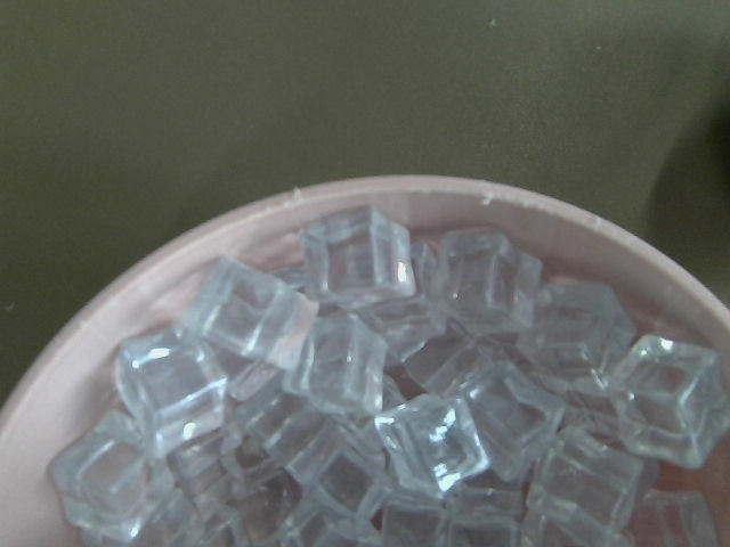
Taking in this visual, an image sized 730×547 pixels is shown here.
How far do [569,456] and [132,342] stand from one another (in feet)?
0.414

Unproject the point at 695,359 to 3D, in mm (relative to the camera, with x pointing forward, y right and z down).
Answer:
(127, 79, 21)

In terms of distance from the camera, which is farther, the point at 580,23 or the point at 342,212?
the point at 580,23

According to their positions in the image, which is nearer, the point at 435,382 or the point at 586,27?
the point at 435,382

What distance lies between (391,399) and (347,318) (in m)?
0.035

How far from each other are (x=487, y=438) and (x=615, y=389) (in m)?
0.041

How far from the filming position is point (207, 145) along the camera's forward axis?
8.42 inches

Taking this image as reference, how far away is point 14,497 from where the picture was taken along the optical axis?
122 millimetres

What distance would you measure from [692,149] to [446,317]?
0.500ft

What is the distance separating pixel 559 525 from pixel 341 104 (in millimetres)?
171

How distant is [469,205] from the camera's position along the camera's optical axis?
0.123 m

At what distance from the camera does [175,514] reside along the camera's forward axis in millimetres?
154

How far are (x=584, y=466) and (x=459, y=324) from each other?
0.184 feet

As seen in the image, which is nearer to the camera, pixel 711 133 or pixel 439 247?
pixel 439 247

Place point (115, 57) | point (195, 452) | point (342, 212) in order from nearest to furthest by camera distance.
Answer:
1. point (342, 212)
2. point (195, 452)
3. point (115, 57)

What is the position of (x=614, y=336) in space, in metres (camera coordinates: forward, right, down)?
(0.137, 0.064, 0.017)

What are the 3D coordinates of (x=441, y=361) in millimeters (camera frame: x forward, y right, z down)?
(157, 23, 27)

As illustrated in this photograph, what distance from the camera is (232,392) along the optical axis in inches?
5.66

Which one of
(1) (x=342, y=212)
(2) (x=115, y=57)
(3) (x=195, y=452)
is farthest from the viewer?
(2) (x=115, y=57)

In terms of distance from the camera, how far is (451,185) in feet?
0.393

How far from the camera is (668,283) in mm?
121

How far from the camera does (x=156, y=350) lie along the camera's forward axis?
0.131 metres

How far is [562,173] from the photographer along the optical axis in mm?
221
